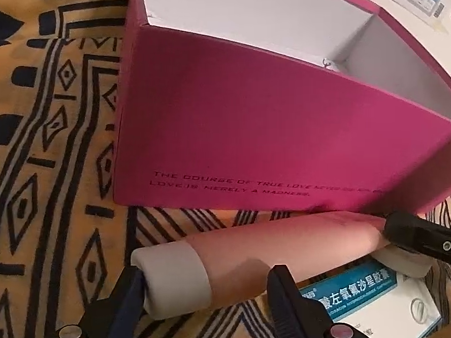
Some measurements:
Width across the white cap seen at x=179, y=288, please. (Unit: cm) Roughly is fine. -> 2
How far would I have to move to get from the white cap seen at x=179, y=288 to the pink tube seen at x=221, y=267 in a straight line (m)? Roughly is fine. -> 0.02
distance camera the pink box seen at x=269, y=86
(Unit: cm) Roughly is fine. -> 11
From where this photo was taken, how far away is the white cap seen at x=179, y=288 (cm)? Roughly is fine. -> 12
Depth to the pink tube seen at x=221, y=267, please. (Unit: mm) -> 125
